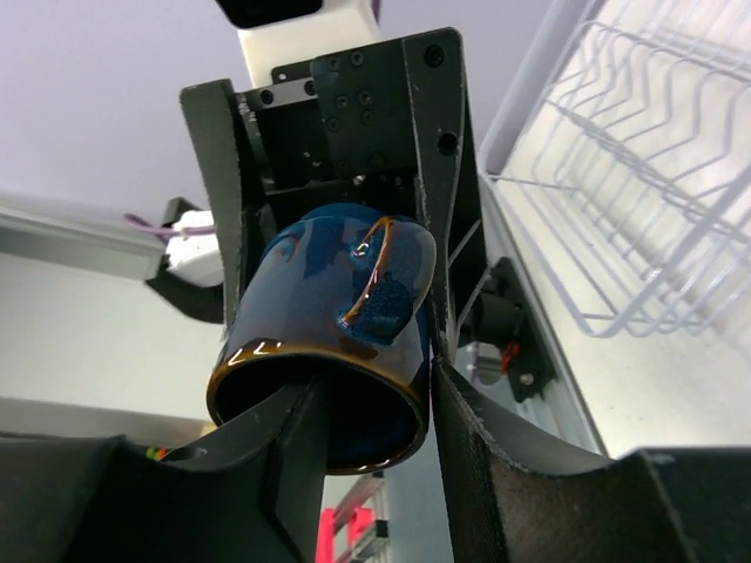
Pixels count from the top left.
Q: Is less or more of the rack at (622, 188) found on the photo's right half than on its left half?
A: More.
Q: For a narrow frame that holds only half the photo, left or right, which half should go in so the part of the rack at (622, 188) is included?
A: Right.
